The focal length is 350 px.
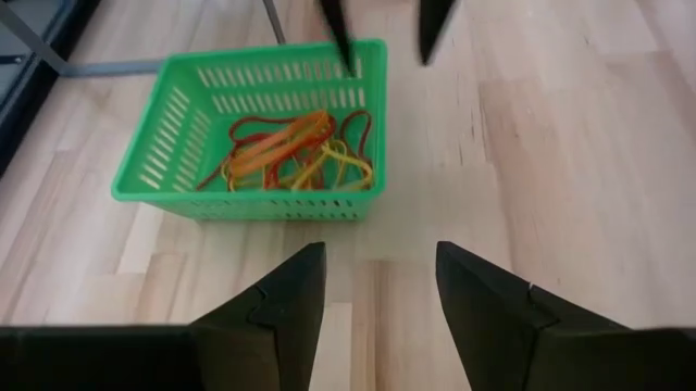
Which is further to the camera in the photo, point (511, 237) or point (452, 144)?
point (452, 144)

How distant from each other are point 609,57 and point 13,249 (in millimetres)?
465

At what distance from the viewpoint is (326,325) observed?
0.665ft

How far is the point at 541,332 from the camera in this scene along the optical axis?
0.057 metres

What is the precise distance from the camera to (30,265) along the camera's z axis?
0.808 feet

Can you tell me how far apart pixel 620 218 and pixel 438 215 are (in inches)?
4.18

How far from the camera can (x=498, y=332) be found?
70mm

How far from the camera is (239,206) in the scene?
203 millimetres

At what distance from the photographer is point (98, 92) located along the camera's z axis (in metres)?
0.320

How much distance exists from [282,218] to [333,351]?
0.287 ft

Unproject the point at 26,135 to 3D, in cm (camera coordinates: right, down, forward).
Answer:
(-28.5, -5.6, 30.7)

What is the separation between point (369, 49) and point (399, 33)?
0.097 metres

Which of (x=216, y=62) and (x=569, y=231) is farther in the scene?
(x=216, y=62)

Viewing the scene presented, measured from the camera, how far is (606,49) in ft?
0.876

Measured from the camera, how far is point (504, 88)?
26.3 cm

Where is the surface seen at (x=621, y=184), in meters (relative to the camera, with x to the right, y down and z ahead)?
(0.169, -0.009, 0.218)

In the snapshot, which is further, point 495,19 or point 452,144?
point 495,19
